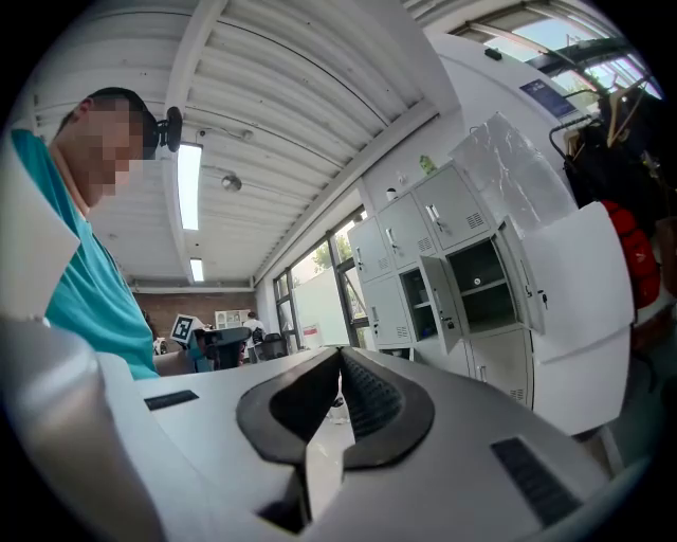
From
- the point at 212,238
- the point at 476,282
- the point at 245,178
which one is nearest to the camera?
the point at 476,282

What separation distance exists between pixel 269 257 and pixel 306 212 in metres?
1.88

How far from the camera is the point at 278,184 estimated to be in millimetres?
1865

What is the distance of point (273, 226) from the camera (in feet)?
8.79

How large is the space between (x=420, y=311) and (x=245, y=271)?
463.9 centimetres

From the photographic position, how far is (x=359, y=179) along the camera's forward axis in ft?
5.85

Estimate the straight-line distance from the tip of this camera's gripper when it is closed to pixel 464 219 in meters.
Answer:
0.90

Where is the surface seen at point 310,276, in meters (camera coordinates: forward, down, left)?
(3.180, 0.131, 0.614)

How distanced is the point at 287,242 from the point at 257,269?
1997mm

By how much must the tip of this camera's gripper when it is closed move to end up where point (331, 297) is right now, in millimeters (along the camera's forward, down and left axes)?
(2494, 405, 145)

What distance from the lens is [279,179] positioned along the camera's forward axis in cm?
179.0

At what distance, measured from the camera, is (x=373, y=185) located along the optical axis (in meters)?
1.64

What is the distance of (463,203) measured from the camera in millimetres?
663

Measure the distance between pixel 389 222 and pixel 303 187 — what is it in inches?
61.68

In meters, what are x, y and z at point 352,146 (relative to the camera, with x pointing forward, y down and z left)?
(1.570, -1.434, -0.139)

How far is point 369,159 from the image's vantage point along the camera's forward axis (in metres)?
1.54

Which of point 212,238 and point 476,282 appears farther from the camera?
point 212,238

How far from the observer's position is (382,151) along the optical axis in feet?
4.80

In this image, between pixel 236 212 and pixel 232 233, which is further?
pixel 232 233

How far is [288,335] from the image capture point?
3.88 m

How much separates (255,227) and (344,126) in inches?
82.59

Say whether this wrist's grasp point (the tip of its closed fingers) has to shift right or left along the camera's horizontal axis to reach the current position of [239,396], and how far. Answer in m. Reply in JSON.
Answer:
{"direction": "left", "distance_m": 0.033}

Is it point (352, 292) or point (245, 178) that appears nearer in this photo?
point (245, 178)

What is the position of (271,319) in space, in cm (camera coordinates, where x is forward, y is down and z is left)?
(407.0, 134.2, 190.9)

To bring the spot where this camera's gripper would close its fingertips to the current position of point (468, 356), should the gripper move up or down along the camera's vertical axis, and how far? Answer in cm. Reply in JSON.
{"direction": "down", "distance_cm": 37.8}

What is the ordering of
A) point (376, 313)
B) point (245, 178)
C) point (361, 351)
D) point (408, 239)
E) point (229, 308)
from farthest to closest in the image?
point (229, 308)
point (245, 178)
point (376, 313)
point (408, 239)
point (361, 351)

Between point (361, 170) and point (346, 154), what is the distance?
28.0 centimetres
